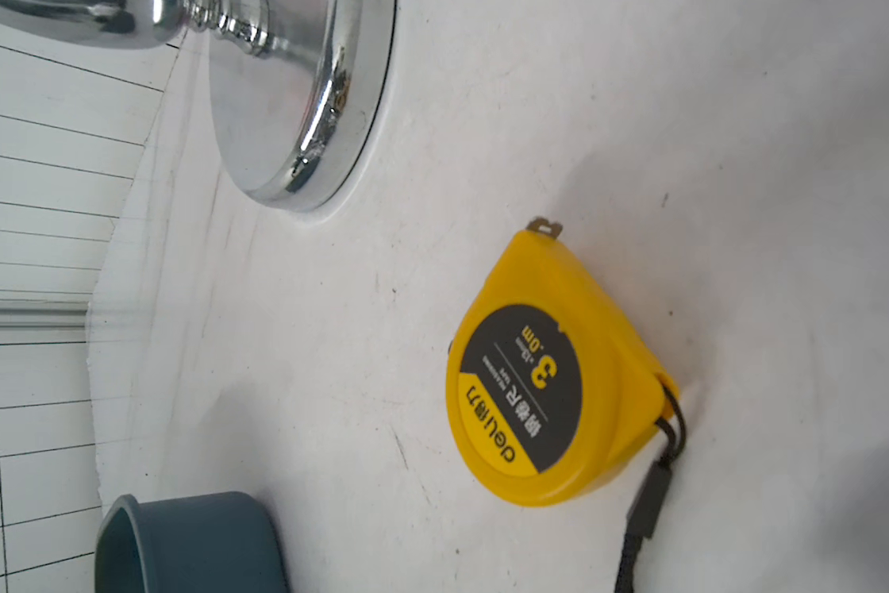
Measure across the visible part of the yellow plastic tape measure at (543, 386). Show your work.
Real size ~ 5.4 cm
Endpoints: (478, 296), (609, 476)
Size in pixels = sqrt((609 - 478)**2 + (476 - 296)**2) = 223 px
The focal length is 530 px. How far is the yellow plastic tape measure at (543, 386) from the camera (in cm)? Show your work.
Depth = focal length * real size / size in pixels = 530 * 5.4 / 223 = 12.8 cm
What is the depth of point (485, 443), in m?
0.14
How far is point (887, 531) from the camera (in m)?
0.10
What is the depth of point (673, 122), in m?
0.13
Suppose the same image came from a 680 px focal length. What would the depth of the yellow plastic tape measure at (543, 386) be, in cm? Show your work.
Depth = focal length * real size / size in pixels = 680 * 5.4 / 223 = 16.5 cm
